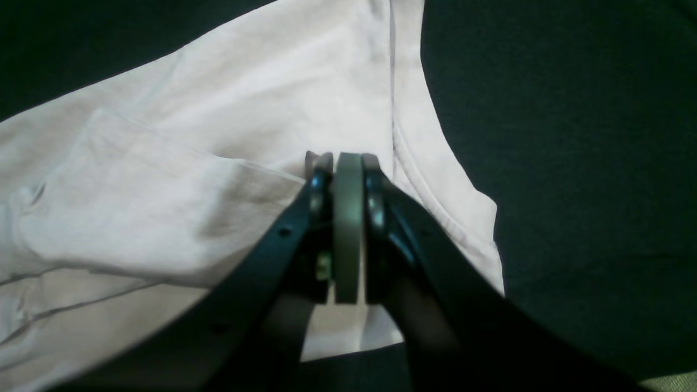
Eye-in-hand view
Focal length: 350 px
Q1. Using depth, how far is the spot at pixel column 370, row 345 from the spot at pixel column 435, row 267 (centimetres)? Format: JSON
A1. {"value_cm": 13.0}

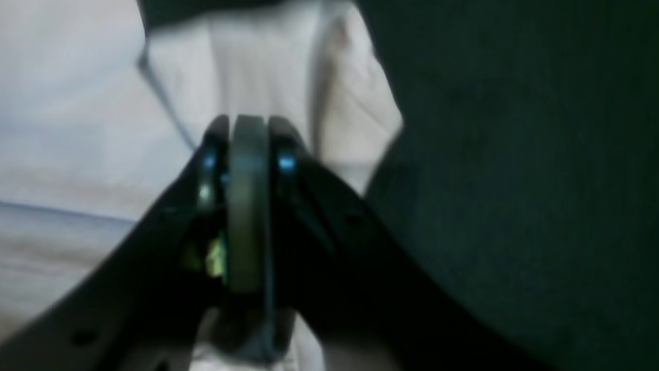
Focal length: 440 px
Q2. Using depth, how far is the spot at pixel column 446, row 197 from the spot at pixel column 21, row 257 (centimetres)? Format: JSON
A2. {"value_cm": 18.1}

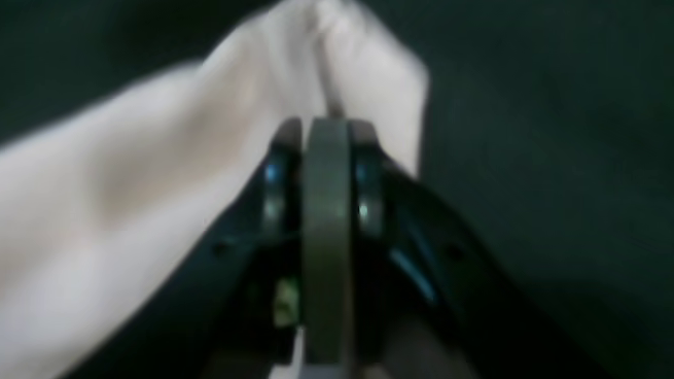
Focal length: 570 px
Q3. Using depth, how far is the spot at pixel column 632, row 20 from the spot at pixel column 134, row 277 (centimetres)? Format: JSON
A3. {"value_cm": 13.7}

